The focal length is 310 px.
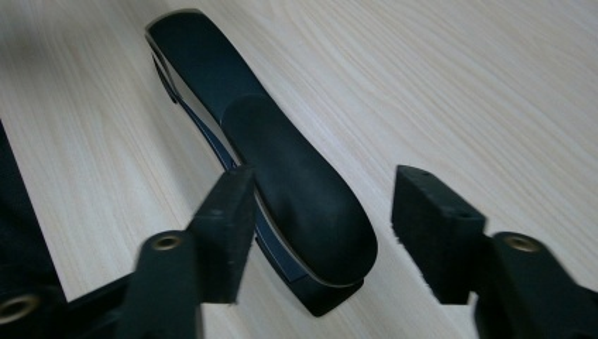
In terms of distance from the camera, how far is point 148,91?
0.253 m

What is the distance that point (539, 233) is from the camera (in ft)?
0.697

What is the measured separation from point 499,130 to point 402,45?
4.35 inches

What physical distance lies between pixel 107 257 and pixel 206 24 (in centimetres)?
16.1

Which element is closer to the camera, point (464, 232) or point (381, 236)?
point (464, 232)

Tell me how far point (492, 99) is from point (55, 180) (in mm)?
348

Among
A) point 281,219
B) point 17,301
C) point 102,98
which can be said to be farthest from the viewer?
point 102,98

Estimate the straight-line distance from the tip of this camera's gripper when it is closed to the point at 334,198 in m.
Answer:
0.014

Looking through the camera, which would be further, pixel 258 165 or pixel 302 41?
pixel 302 41

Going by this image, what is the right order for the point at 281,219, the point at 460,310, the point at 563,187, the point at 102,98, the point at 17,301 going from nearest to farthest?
the point at 17,301 < the point at 281,219 < the point at 460,310 < the point at 563,187 < the point at 102,98

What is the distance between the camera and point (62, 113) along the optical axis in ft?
0.796

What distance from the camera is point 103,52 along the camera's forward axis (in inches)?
10.55

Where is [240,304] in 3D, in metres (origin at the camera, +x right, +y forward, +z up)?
(-0.036, 0.190, -0.084)

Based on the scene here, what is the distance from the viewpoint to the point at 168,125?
240mm

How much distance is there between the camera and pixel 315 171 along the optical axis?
12.9 centimetres

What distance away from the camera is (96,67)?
26.1cm

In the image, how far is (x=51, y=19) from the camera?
0.282 m

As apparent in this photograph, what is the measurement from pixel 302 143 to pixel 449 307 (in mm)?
147

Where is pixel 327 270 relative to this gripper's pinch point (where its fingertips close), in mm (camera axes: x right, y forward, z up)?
(2, 6, -32)

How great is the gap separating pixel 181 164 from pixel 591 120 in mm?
331

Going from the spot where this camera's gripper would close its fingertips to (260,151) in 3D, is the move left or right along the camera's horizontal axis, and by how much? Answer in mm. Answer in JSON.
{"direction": "left", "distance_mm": 26}

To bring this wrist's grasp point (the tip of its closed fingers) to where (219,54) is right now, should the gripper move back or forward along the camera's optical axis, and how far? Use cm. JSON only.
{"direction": "forward", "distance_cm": 5.3}

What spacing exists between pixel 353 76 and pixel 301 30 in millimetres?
69

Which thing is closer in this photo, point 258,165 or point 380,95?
point 258,165

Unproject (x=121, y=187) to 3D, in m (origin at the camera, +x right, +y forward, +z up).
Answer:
(-0.127, 0.219, -0.013)

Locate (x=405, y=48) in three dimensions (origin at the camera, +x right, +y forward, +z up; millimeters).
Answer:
(97, 277, 109)

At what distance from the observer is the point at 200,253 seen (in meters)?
0.072
